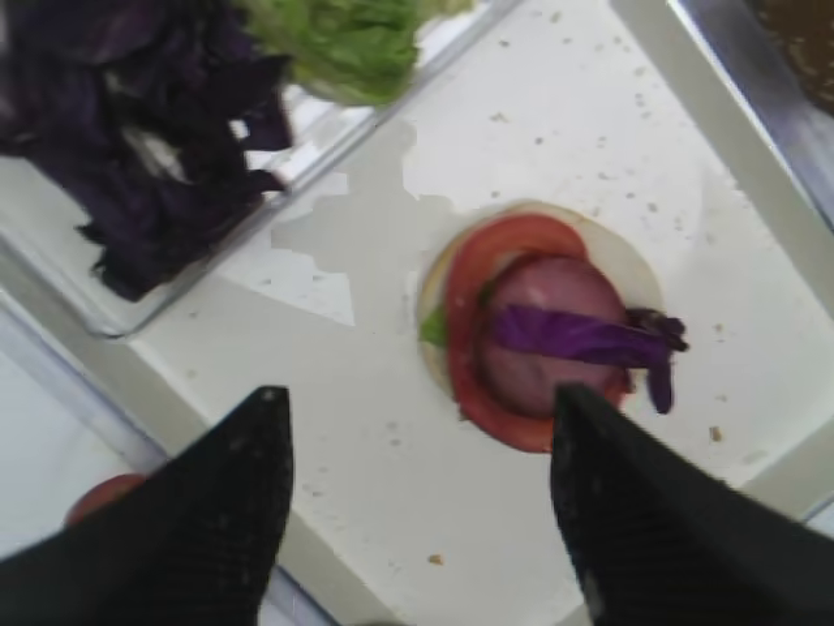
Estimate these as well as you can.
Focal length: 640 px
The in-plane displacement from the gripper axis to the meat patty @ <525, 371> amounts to 0.04 meters right and 0.04 meters down.
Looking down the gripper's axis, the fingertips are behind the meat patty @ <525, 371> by 0.10 meters.
